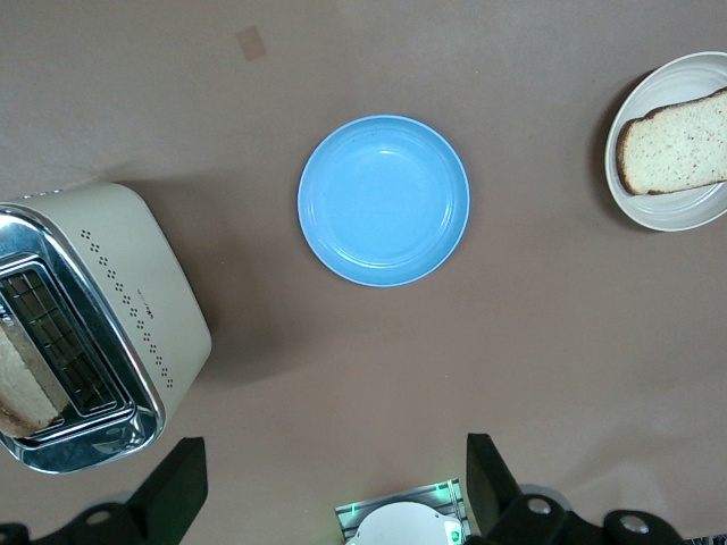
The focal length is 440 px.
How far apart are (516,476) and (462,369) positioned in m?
0.214

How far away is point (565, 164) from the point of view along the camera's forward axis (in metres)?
0.527

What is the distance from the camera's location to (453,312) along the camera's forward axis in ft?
1.906

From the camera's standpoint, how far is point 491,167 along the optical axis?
0.524m

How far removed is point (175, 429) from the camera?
2.023 ft

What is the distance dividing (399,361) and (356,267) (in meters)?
0.151

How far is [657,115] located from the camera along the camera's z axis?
1.646 ft

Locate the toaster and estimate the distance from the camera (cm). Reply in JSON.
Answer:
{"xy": [102, 295], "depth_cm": 37.1}

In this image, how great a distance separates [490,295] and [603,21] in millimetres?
336

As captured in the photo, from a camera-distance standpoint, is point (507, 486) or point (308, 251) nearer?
point (507, 486)

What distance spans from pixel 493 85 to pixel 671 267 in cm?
34.0

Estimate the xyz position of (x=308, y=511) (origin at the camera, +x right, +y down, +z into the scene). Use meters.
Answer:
(-0.091, 0.362, 0.677)

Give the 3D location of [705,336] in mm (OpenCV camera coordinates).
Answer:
(476, 83, 612)

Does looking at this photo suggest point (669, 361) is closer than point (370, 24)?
No

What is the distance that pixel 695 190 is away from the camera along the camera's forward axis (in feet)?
1.763

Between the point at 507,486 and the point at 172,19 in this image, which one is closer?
the point at 507,486

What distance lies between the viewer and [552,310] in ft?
1.928

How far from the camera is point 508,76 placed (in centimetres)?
49.3
